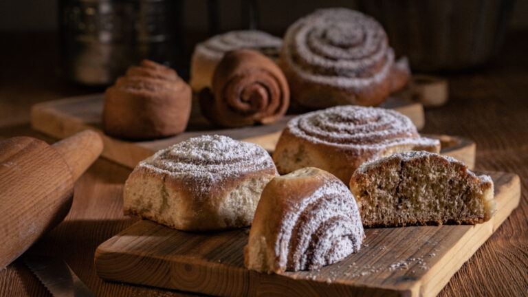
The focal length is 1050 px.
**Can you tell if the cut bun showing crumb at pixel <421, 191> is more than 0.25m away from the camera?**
Yes

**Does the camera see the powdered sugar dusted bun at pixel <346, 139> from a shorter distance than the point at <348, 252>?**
No

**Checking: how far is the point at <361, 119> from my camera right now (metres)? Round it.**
0.65

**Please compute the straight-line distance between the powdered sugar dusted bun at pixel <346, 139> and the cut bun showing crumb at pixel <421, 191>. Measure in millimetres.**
76

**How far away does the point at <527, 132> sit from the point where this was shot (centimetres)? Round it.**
83

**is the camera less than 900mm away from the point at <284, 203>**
Yes

